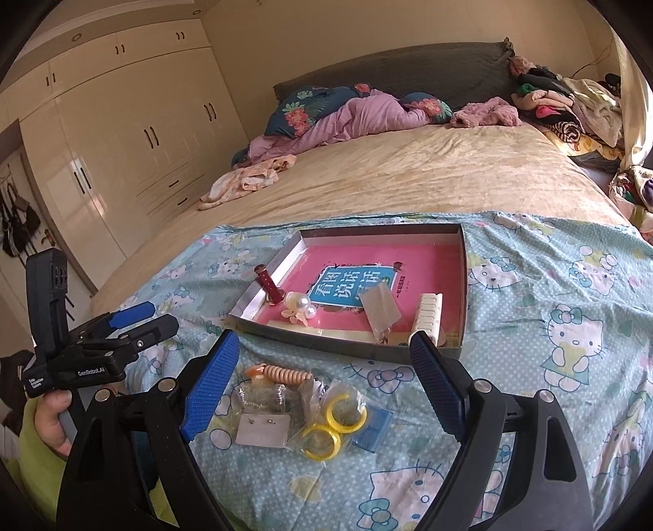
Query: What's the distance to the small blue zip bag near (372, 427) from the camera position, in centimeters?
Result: about 18.7 centimeters
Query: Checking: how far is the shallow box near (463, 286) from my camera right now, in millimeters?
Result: about 267 millimeters
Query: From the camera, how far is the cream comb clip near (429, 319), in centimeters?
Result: about 22.8 centimeters
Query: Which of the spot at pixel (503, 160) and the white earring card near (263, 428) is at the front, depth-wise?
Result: the white earring card near (263, 428)
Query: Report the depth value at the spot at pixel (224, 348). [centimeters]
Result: about 10.1 centimeters
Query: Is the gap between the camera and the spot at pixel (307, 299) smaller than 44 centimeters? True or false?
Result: true
